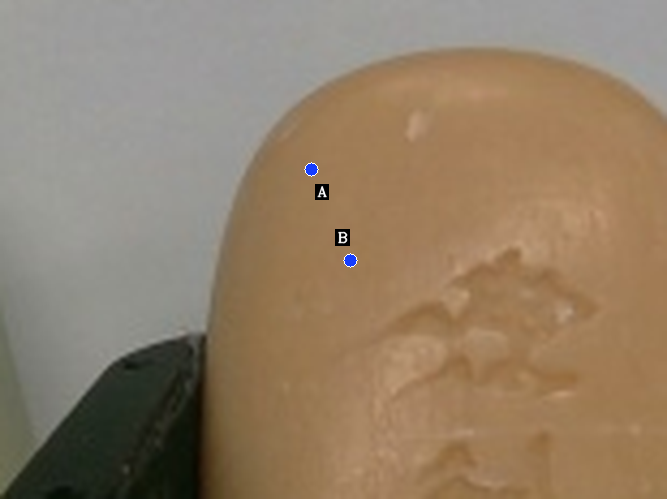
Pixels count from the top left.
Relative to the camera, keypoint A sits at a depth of 8.9cm.
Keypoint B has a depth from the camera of 8.3cm.
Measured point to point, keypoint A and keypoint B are 1.1cm apart.
